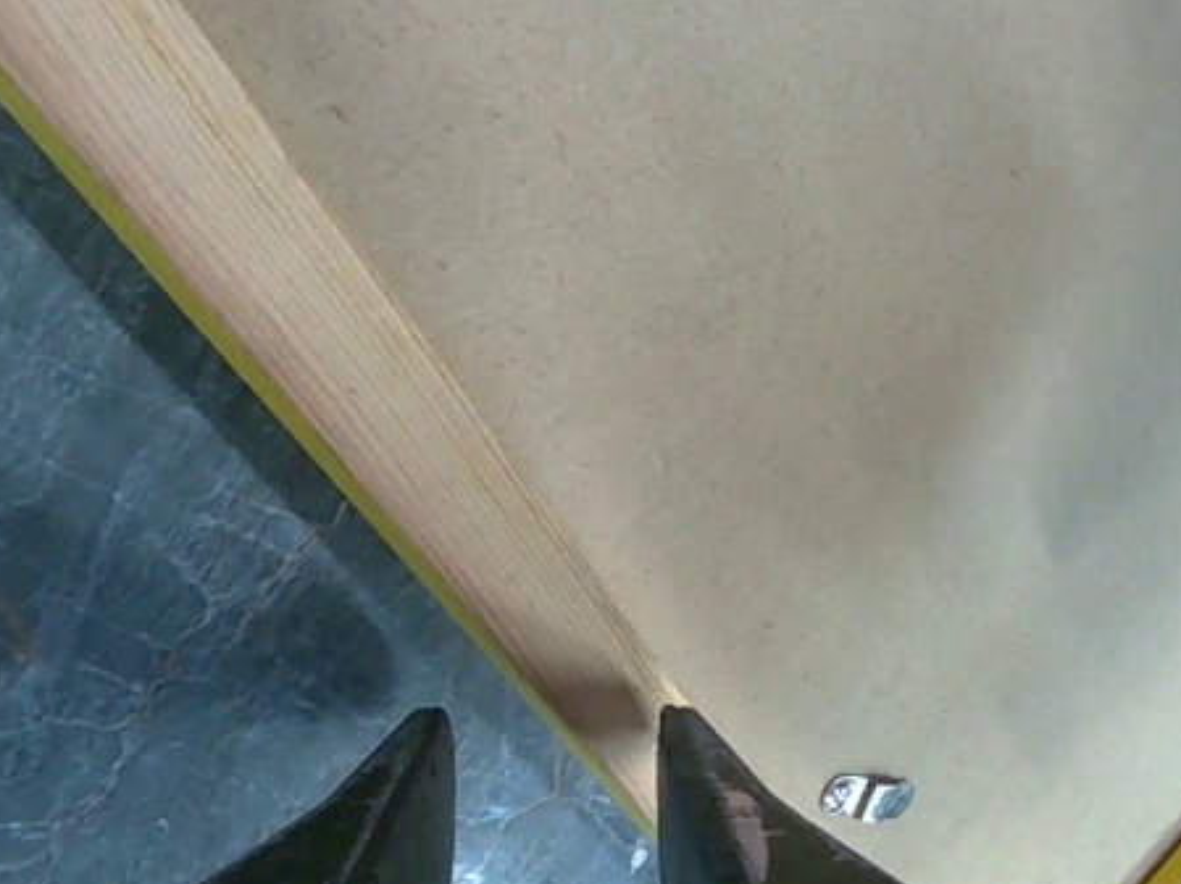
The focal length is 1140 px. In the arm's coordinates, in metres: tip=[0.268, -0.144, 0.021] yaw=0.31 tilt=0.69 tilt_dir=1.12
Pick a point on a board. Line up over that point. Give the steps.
Board: pixel (892, 330)
Going straight down, the gripper lands at: (541, 724)
Offset right in the picture ≈ 0.062 m
Offset up in the picture ≈ 0.045 m
Picture right, in the arm's axes = (cos(yaw), sin(yaw)) = (cos(0.31), sin(0.31)) = (0.952, 0.305)
Picture up, in the arm's axes = (-sin(yaw), cos(yaw)) = (-0.305, 0.952)
Move = offset right × picture right + offset up × picture up = 0.062 × (0.952, 0.305) + 0.045 × (-0.305, 0.952) = (0.045, 0.062) m
Goal = tip + move = (0.268, -0.144) + (0.045, 0.062) = (0.313, -0.082) m
Length of the move = √(0.045² + 0.062²) = 0.077 m
Lined up before moving (within 0.02 m)? 0.077 ≥ 0.02, so no
